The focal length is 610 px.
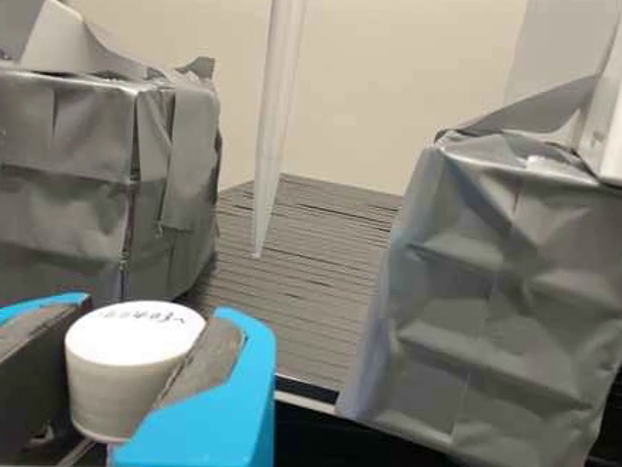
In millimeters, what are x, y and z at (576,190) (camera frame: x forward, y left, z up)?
(196, -84, 13)

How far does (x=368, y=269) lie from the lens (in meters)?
0.453

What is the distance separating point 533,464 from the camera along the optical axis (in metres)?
0.221

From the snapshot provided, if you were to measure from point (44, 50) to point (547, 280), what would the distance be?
25.0 centimetres

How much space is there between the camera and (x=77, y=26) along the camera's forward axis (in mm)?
321

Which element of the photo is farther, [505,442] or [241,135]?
[241,135]

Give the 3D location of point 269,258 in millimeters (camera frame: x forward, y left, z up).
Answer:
(445, 30, -18)

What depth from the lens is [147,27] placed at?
34.06 inches

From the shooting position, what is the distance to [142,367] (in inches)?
4.37

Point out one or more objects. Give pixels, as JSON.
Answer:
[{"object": "white cap", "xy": [133, 358]}]

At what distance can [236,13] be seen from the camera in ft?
2.662

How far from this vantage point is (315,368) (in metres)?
0.288

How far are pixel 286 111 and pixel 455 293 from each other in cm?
8.9

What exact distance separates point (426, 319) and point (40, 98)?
188mm

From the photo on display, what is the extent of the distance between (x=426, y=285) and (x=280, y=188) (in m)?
0.506

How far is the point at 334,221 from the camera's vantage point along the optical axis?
587mm

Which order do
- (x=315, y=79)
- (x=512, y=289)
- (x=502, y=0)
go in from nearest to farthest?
(x=512, y=289), (x=502, y=0), (x=315, y=79)

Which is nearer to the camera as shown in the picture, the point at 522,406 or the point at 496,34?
the point at 522,406
